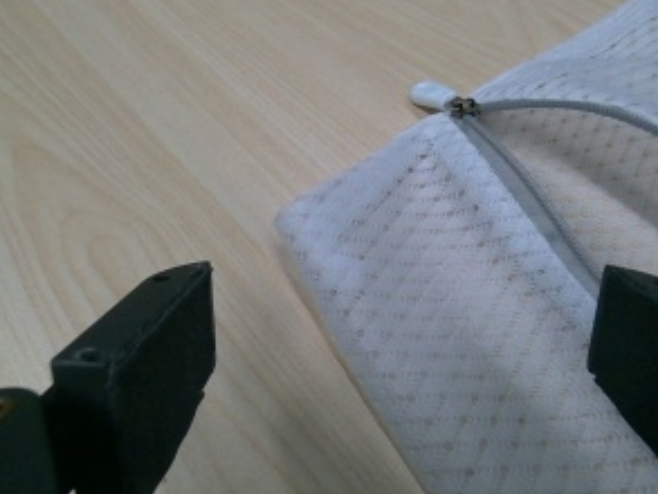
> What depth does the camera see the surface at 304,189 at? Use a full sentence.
Looking through the camera, the surface at 304,189 is about 15.3 cm away.
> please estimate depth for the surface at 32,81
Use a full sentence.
From where the picture was taken, the surface at 32,81 is about 18.6 cm away.
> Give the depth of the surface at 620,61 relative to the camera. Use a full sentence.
The distance from the camera to the surface at 620,61 is 14.5 cm.
